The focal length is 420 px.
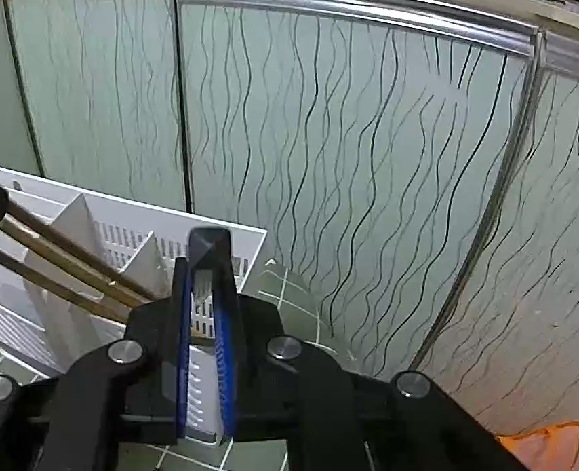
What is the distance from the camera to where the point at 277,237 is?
0.649 meters

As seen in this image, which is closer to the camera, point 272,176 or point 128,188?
point 272,176

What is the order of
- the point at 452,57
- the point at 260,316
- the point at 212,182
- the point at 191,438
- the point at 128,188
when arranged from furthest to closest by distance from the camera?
the point at 128,188, the point at 212,182, the point at 452,57, the point at 191,438, the point at 260,316

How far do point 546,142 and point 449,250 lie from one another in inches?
7.65

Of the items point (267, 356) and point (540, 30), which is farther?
point (540, 30)

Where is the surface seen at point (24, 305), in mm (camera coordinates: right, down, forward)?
(-200, 61, 272)

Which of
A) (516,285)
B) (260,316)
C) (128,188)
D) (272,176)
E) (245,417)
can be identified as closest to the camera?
(245,417)

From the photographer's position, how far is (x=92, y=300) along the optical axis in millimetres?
216

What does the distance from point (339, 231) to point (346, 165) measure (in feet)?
0.346

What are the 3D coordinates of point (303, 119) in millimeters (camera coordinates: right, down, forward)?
(20, -143, 511)

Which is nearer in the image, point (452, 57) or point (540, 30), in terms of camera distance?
point (540, 30)

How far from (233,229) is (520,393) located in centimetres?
61.6

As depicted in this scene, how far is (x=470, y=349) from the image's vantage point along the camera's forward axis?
58.9 centimetres

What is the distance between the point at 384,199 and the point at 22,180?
41.5cm

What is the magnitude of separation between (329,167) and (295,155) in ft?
0.162

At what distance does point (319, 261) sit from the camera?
0.639m

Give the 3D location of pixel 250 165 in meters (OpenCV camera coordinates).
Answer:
(-0.055, -0.099, 0.591)

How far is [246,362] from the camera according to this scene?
0.085 m

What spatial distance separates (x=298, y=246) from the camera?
0.640 meters

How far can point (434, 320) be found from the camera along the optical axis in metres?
0.602

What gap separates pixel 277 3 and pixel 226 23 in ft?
0.259

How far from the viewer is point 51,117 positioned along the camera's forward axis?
0.729 meters

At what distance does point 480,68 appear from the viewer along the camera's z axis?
38.2 cm
